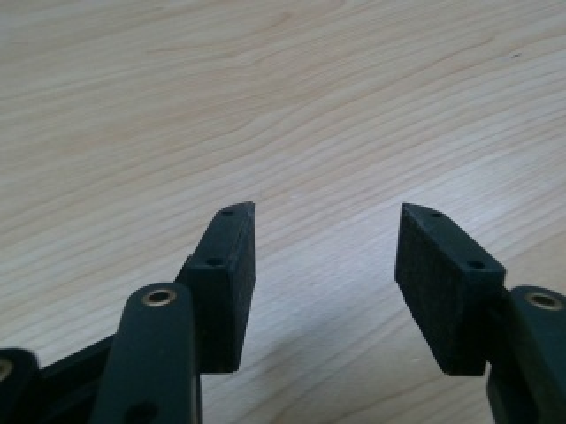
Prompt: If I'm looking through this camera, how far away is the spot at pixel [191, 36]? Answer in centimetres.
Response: 25.0

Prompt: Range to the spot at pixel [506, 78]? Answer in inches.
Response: 8.0

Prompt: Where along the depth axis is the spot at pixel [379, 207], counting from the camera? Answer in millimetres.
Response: 157

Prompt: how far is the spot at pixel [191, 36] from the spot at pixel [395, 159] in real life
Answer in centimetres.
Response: 16.2

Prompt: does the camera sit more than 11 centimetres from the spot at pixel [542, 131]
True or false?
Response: True

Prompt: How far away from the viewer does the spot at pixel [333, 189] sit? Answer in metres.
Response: 0.164

